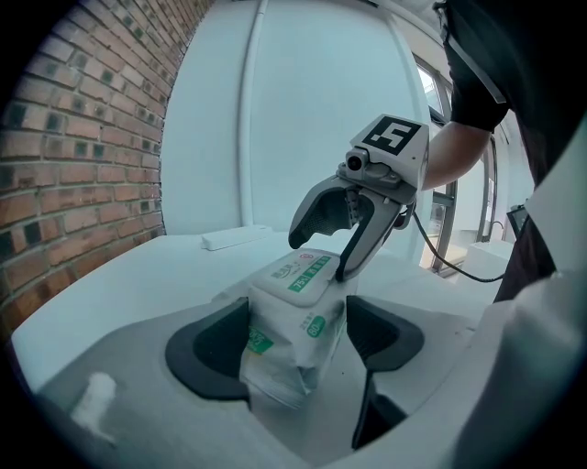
(1) what depth is the spot at column 375, row 134 at
1) 12.8 centimeters 2) 34.5 centimeters 3) 21.0 centimeters 4) 56.6 centimeters
Solution: 1) 12.8 centimeters
(2) Nearer to camera: the spot at column 249, row 289, or the spot at column 404, row 262?
1) the spot at column 249, row 289 2) the spot at column 404, row 262
Solution: 1) the spot at column 249, row 289
(3) Estimate the distance between the camera and the spot at column 289, row 322.
1) 3.0 centimeters 2) 4.6 centimeters 3) 2.0 centimeters 4) 7.1 centimeters
Solution: 4) 7.1 centimeters
(4) Is the spot at column 299, row 323 set back farther from the camera than the spot at column 286, row 123?
1) Yes 2) No
Solution: 2) No
